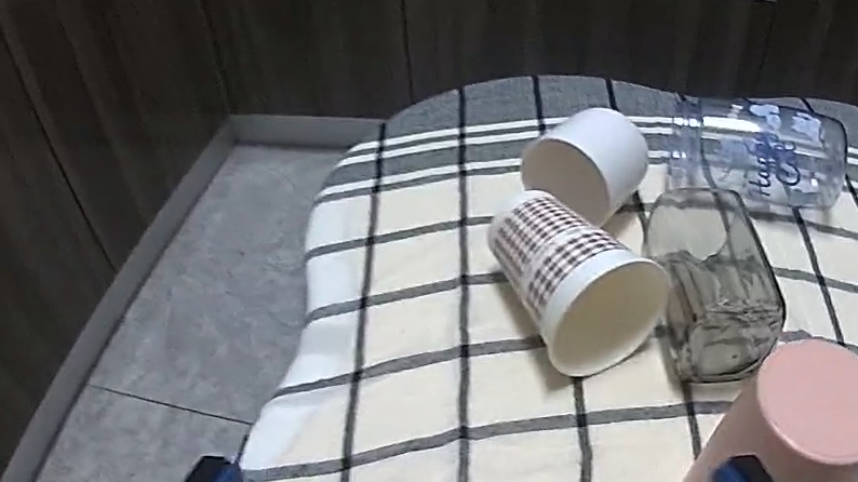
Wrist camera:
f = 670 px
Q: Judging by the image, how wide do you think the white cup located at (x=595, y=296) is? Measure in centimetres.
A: 6.1 centimetres
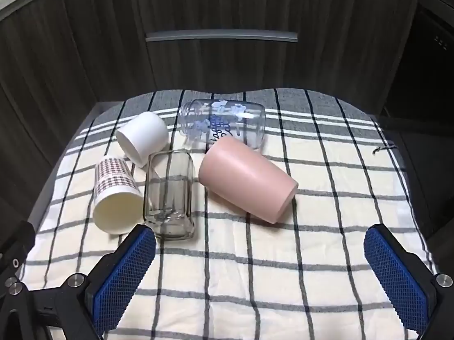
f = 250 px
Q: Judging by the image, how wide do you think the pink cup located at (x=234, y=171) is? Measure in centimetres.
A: 6.6 centimetres
